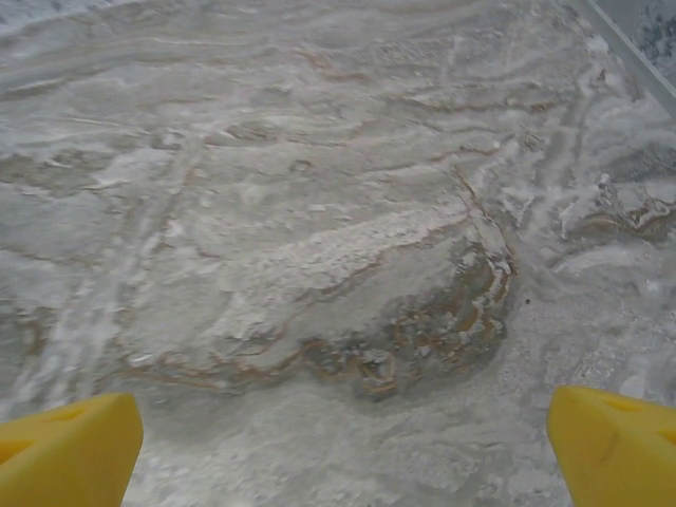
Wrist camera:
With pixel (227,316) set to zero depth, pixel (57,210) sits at 5.3 cm.
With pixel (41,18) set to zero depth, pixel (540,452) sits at -23.2 cm.
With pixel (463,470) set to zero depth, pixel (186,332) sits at 5.0 cm.
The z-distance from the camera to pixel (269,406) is 19.1 cm.
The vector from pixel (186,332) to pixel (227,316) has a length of 2.3 cm.
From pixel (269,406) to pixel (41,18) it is 44.6 cm.
